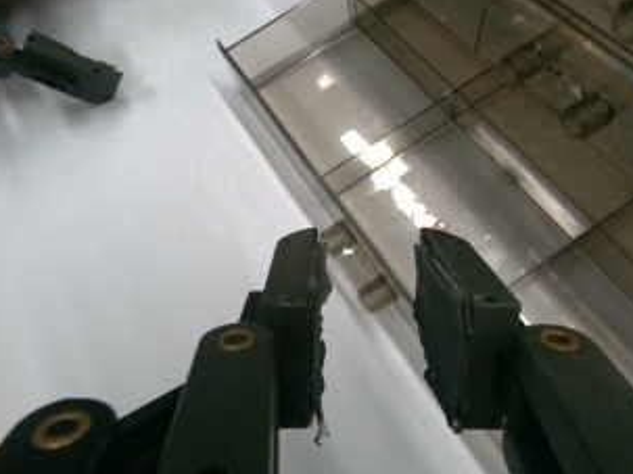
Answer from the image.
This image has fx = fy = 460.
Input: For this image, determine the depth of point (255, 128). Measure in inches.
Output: It's roughly 8.3 in from the lens.
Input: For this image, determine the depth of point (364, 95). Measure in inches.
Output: It's roughly 8.1 in from the lens.
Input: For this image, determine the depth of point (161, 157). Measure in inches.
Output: It's roughly 8.4 in from the lens.
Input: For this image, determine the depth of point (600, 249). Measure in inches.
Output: It's roughly 6.2 in from the lens.
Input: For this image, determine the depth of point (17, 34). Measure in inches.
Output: It's roughly 10.4 in from the lens.
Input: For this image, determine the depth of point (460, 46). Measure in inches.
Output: It's roughly 8.1 in from the lens.
